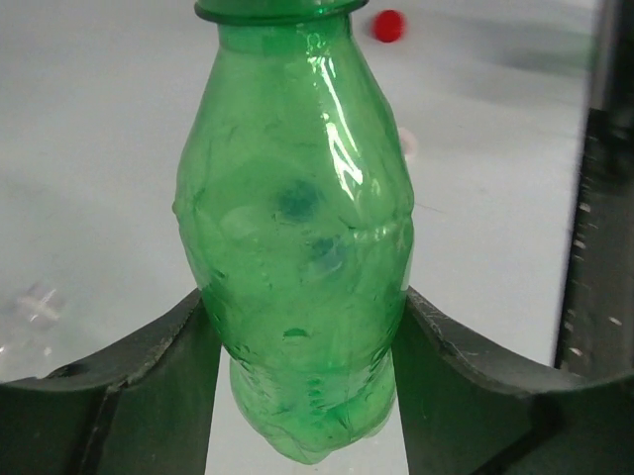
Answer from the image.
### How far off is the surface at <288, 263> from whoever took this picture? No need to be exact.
9 centimeters

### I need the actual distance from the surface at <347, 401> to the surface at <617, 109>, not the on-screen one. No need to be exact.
39 centimeters

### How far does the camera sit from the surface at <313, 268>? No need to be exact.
9 centimeters

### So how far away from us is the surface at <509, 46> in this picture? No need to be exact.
41 centimeters

